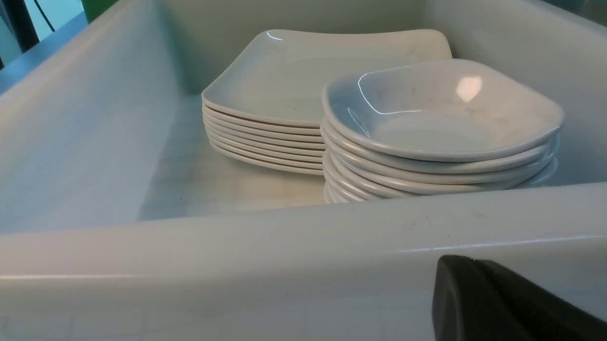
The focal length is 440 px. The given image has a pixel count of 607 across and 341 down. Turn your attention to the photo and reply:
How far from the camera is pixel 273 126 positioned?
372 mm

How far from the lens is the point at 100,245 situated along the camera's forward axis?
139 mm

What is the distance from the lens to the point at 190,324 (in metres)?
0.139

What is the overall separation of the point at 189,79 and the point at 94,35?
8.91 inches

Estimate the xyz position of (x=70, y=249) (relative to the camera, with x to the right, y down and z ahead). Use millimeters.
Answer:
(-73, 25, 139)

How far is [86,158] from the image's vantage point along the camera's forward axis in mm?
325

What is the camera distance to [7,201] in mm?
238

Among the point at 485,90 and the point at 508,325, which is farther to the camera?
the point at 485,90

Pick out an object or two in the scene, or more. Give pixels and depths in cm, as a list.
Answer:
- stacked plates (285, 82): 45.5 cm
- white bin (236, 247): 13.6 cm

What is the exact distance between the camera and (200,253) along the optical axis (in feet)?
0.442

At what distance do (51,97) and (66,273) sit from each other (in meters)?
0.204

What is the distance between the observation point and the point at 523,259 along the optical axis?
0.134 metres

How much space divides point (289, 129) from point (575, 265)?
0.260 metres

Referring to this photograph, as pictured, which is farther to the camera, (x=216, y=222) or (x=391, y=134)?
(x=391, y=134)

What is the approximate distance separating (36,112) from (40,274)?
7.18 inches

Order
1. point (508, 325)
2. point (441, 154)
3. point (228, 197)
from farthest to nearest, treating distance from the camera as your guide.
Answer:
point (228, 197) → point (441, 154) → point (508, 325)

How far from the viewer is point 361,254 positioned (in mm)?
131

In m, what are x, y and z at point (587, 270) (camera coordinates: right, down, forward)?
(0.089, 0.032, 0.137)
